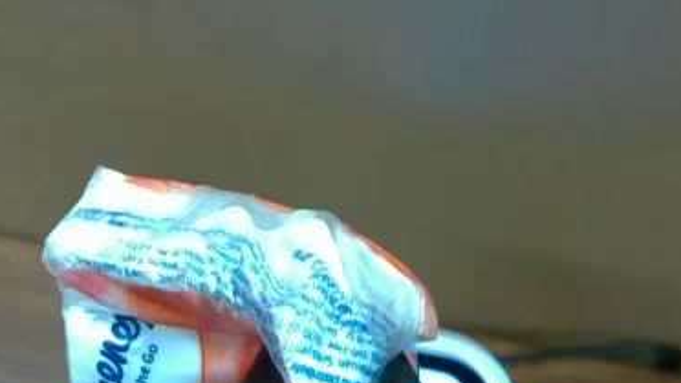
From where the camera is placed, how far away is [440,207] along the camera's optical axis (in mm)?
251

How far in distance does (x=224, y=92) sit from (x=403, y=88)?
0.075 m

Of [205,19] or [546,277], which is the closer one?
[205,19]

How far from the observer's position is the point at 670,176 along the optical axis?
0.684 feet

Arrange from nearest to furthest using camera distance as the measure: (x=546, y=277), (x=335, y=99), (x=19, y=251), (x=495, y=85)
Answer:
1. (x=495, y=85)
2. (x=335, y=99)
3. (x=546, y=277)
4. (x=19, y=251)

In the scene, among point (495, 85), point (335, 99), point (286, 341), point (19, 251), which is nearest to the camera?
point (286, 341)

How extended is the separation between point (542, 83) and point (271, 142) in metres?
0.113

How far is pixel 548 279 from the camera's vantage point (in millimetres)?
261

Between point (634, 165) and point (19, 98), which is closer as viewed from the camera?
point (634, 165)

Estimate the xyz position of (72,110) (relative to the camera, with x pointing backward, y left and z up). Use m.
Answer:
(-0.275, 0.126, 0.038)

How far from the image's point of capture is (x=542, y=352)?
0.290 meters

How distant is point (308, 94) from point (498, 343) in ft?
0.519

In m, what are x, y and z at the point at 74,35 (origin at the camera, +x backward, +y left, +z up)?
(-0.244, 0.112, 0.066)

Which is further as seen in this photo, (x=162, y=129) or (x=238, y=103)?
(x=162, y=129)

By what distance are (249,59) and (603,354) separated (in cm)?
20.9

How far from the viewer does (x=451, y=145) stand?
0.746ft

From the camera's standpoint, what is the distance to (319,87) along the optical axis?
226 millimetres

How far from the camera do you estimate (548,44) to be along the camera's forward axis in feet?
0.619

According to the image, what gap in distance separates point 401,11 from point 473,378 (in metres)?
0.121

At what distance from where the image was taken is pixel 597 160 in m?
0.212

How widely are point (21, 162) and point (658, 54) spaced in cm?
30.1

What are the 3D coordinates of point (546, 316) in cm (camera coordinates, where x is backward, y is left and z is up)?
(-27.8, -9.5, -5.7)

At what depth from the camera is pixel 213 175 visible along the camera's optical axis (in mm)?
277
